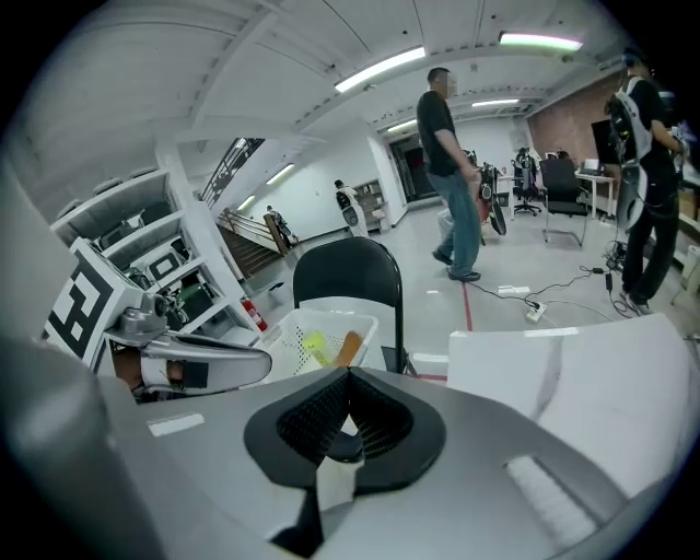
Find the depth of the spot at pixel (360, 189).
about 380 cm
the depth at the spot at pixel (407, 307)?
about 134 cm
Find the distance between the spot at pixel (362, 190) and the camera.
about 380 cm
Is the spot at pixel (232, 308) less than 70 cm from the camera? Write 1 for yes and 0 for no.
0
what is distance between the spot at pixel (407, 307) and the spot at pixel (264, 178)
about 570 cm
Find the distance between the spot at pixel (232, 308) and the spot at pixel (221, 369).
about 190 cm
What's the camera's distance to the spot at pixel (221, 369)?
about 10 cm
